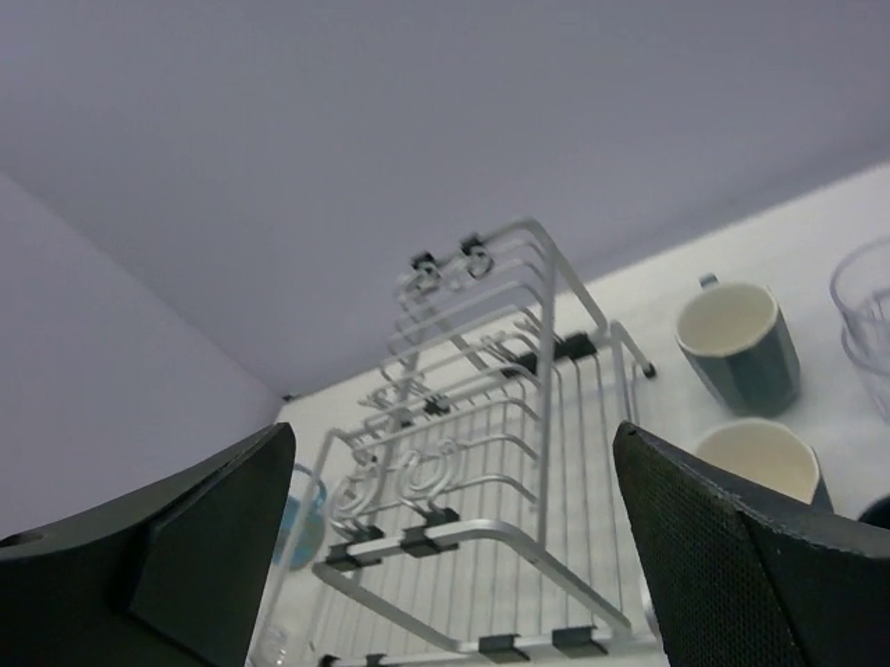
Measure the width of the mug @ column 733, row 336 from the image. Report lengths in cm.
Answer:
7.7 cm
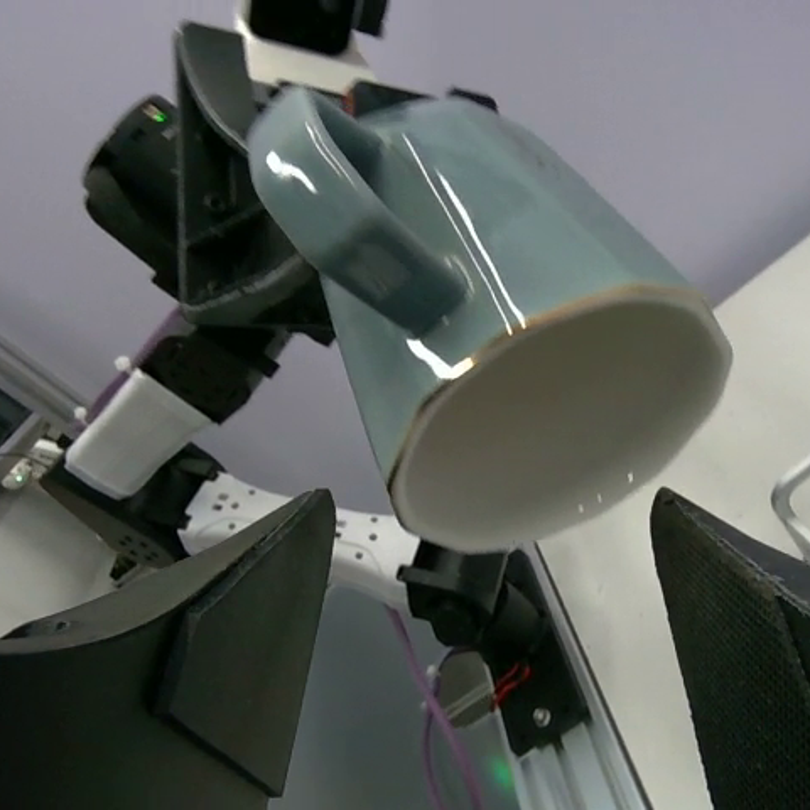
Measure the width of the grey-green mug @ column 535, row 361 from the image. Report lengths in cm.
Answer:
6.4 cm
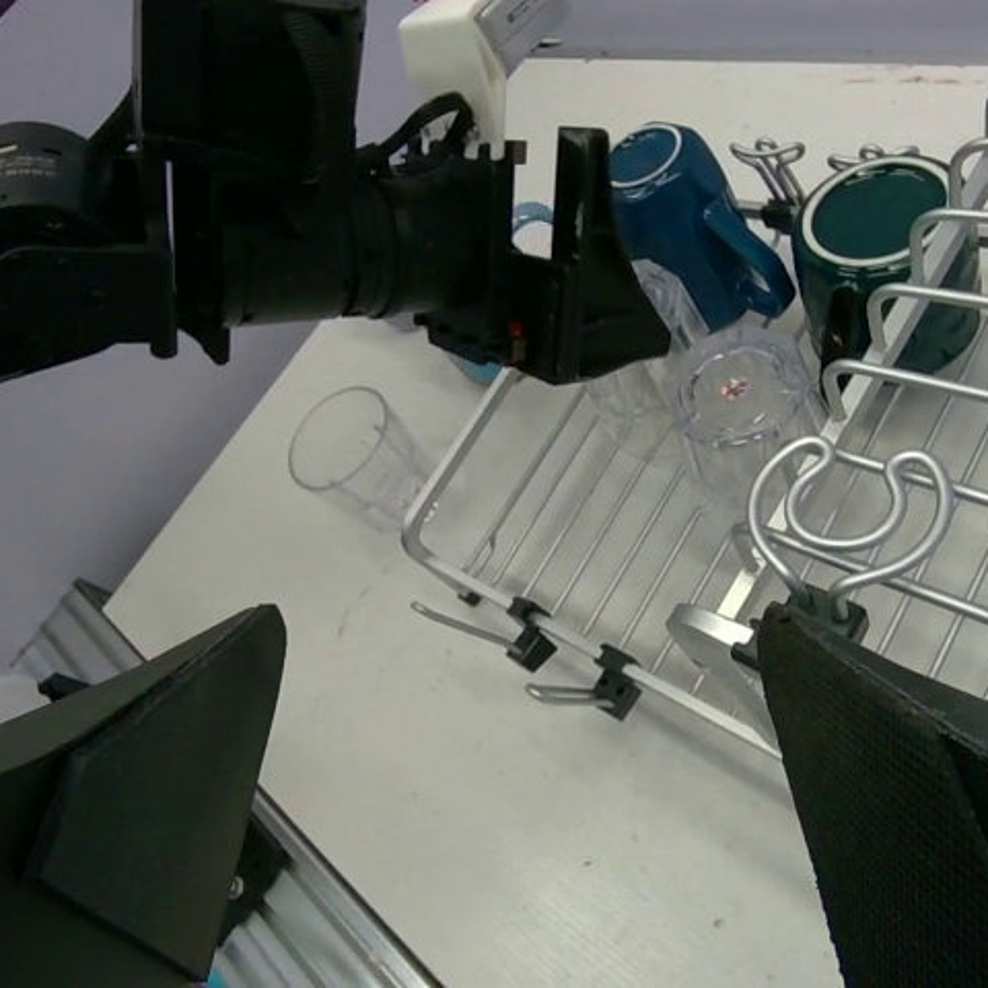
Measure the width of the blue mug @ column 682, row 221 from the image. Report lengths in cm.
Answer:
5.4 cm
